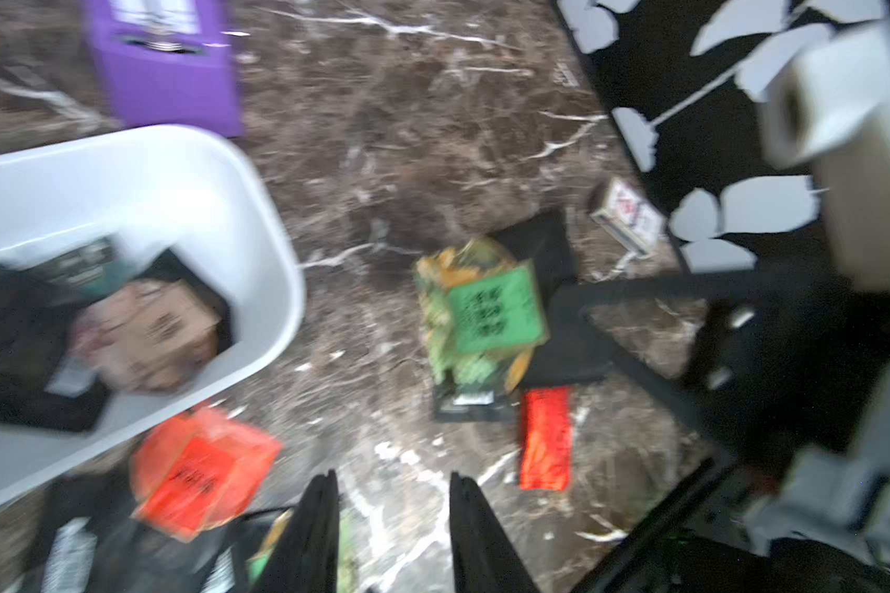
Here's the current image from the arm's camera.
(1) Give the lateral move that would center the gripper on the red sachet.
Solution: left: 13.4 centimetres
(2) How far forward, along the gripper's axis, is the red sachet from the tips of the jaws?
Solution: around 9.7 centimetres
